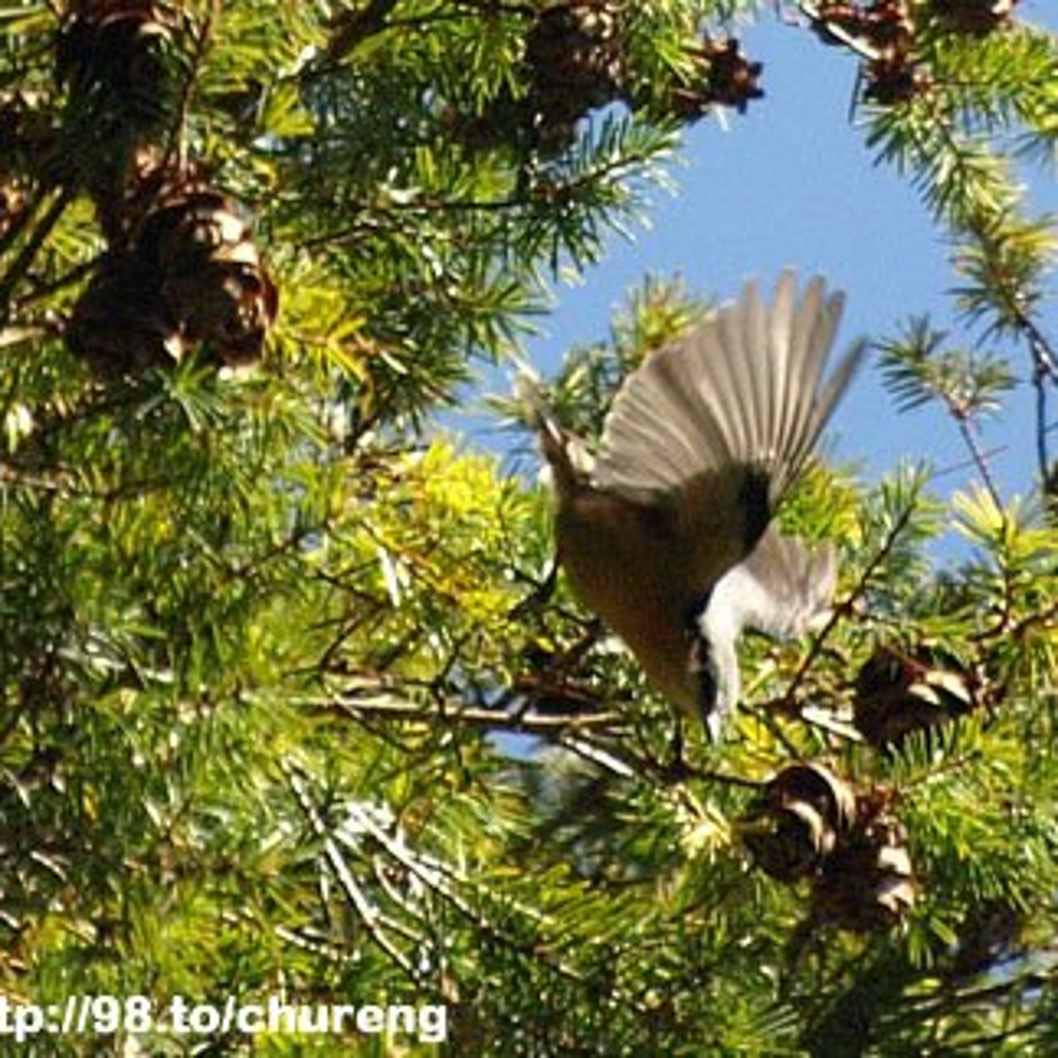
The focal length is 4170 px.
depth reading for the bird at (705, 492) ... 107 cm.
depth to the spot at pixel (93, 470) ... 97 cm.
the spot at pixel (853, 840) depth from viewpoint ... 103 cm.
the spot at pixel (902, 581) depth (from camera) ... 116 cm.
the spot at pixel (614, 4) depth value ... 114 cm.
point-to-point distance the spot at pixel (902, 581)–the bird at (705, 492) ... 11 cm.
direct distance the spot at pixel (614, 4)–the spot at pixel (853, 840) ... 25 cm.
